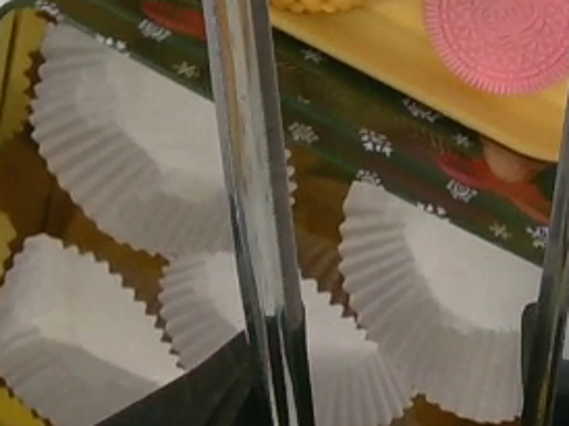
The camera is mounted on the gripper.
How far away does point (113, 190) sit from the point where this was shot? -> Approx. 25.7 centimeters.
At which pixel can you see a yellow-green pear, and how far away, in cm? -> The camera can't see the yellow-green pear from here.
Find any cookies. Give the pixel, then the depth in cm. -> (507, 3), 19.9 centimeters
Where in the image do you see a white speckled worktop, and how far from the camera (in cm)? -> I can't tell, because I don't see any white speckled worktop.
